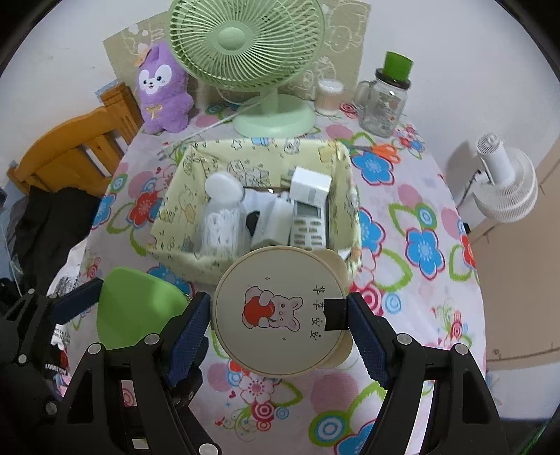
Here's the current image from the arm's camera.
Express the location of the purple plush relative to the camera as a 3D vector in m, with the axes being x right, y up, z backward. (-0.235, 0.283, -0.343)
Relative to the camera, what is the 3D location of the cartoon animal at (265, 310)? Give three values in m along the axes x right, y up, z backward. (-0.007, -0.038, -0.110)
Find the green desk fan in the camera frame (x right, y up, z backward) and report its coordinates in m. (-0.048, 0.233, -0.196)
